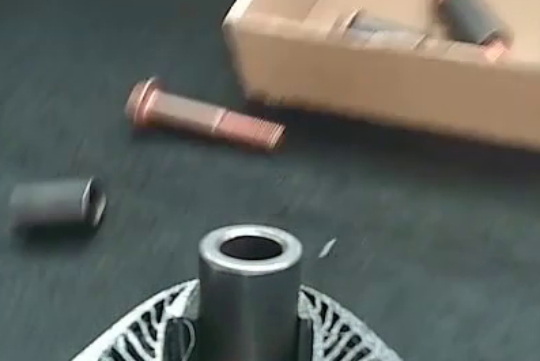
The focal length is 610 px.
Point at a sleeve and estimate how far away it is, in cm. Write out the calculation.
Location: (248, 338)
Opposite edges: (197, 326), (298, 330)
Size in the image = √((298 - 197)² + (330 - 326)²) = 101 px
Physical size ≈ 2.0 cm
Distance = focal length × physical size / size in the image = 610 × 2.0 / 101 = 12.1 cm
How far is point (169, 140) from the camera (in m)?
0.302
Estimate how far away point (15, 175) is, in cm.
30.6
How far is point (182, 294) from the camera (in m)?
0.128
